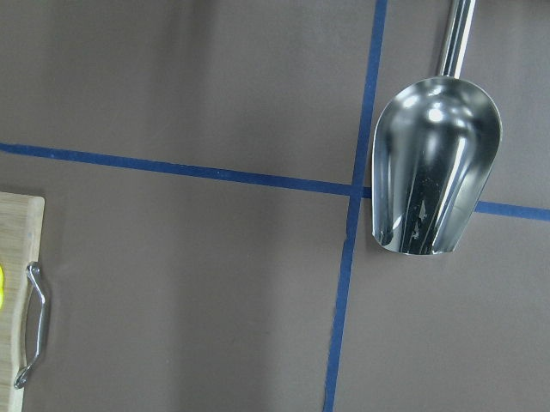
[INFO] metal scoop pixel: column 434, row 164
